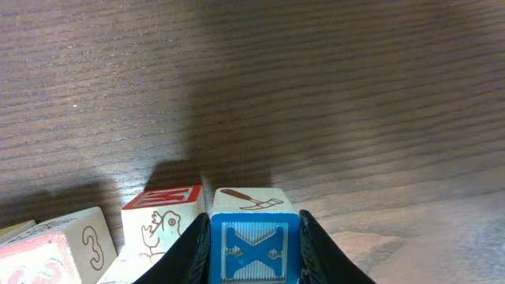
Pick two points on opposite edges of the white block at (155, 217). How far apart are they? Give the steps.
Real span ≈ 3.5 cm
Edges: (128, 247), (184, 187)
Apparent span = √((184 - 128)² + (247 - 187)²) = 82 px
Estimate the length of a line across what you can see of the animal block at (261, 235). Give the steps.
Real span ≈ 2.8 cm
Edges: (211, 235), (299, 235)
Apparent span = 299 - 211 = 88 px
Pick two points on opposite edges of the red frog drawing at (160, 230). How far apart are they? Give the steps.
Real span ≈ 2.2 cm
Edges: (140, 257), (175, 213)
Apparent span = √((175 - 140)² + (257 - 213)²) = 56 px
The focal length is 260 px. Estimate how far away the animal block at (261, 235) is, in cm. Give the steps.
Distance = focal length × real span / apparent span = 260 × 2.8 / 88 = 8.3 cm
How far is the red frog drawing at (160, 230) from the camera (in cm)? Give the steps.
Distance = focal length × real span / apparent span = 260 × 2.2 / 56 = 10.2 cm
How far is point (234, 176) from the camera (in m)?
0.132
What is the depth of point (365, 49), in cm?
13.5
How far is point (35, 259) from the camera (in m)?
0.096
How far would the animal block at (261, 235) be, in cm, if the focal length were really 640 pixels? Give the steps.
Distance = focal length × real span / apparent span = 640 × 2.8 / 88 = 20.4 cm
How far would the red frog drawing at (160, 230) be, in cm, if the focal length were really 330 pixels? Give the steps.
Distance = focal length × real span / apparent span = 330 × 2.2 / 56 = 13.0 cm
